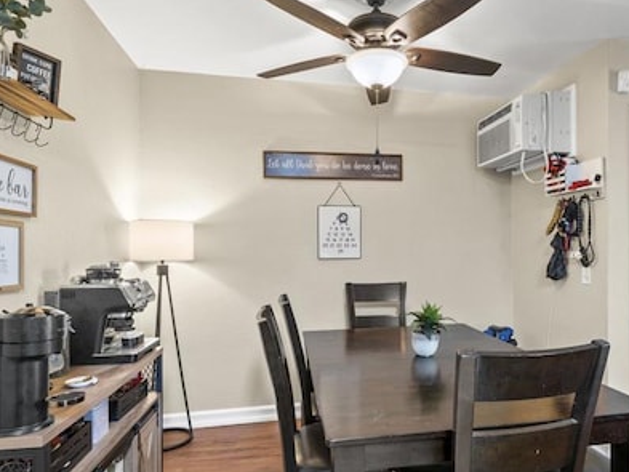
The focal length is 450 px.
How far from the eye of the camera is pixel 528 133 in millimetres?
3035

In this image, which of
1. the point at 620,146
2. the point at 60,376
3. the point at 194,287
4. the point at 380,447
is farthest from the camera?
the point at 194,287

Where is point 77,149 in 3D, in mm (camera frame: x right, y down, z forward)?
(-1219, -447, 2532)

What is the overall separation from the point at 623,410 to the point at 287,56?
9.24 feet

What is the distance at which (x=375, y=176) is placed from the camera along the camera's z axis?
370cm

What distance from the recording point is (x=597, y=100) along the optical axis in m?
2.74

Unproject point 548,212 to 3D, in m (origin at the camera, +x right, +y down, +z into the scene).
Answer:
(1.82, -0.19, 3.27)

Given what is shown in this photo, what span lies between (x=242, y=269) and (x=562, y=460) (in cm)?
276

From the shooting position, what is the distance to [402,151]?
12.3 ft

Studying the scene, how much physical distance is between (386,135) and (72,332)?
2697 mm

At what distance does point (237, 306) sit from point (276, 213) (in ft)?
2.58

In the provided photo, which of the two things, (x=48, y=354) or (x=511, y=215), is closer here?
(x=48, y=354)

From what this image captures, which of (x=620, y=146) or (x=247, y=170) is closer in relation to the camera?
(x=620, y=146)

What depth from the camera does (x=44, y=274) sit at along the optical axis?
2.13 m

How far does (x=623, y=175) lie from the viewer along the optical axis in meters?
2.64

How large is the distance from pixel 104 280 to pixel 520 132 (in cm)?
274

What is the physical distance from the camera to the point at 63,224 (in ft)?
7.66

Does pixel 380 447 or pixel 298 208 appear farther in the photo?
pixel 298 208

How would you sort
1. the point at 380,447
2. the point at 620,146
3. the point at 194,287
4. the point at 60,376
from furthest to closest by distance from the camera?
the point at 194,287
the point at 620,146
the point at 60,376
the point at 380,447

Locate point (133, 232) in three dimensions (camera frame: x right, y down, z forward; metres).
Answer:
(-1.17, -0.01, 3.12)

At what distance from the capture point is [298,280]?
362cm

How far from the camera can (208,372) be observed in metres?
3.51

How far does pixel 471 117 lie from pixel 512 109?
2.28ft
